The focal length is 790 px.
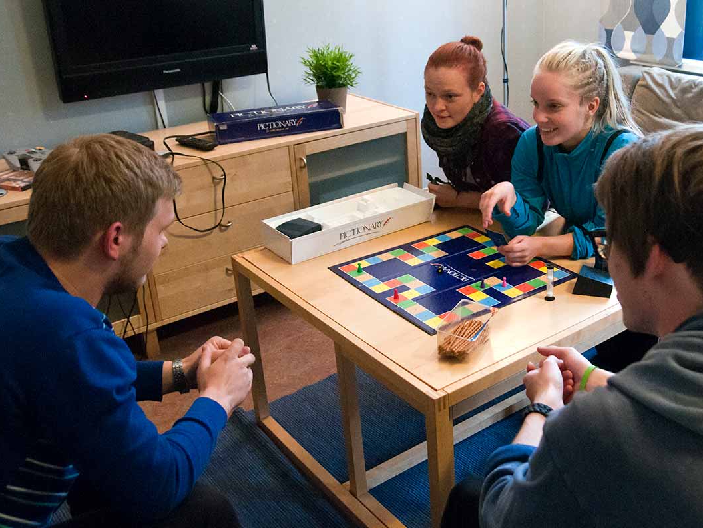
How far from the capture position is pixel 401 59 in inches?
148

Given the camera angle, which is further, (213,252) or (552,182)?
(213,252)

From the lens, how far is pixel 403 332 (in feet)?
5.46

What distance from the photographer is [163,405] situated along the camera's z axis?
2.65 m

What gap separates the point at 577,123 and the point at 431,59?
55cm

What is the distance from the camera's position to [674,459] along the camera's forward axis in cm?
88

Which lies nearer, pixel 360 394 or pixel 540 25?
pixel 360 394

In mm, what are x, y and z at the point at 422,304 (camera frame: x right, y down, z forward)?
(160, 91, 1772)

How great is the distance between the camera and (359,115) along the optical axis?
10.7ft

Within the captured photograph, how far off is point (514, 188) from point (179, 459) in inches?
47.8

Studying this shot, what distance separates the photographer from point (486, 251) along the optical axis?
2033 mm

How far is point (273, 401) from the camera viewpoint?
8.60 ft

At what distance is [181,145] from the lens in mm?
2940

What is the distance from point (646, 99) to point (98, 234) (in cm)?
264

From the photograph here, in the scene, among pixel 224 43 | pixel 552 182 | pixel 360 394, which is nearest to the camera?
pixel 552 182

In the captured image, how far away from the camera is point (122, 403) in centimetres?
124

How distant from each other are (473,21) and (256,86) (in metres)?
1.25

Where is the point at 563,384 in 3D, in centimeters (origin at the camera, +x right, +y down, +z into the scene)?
(38, 22, 140)

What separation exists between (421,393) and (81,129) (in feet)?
6.89

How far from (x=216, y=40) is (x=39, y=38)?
63 centimetres

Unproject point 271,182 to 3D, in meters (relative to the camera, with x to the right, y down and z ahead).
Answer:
(-0.30, -0.31, 2.96)

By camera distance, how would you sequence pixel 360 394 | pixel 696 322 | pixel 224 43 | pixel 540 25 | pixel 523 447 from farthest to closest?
pixel 540 25
pixel 224 43
pixel 360 394
pixel 523 447
pixel 696 322

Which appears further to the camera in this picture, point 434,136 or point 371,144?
point 371,144
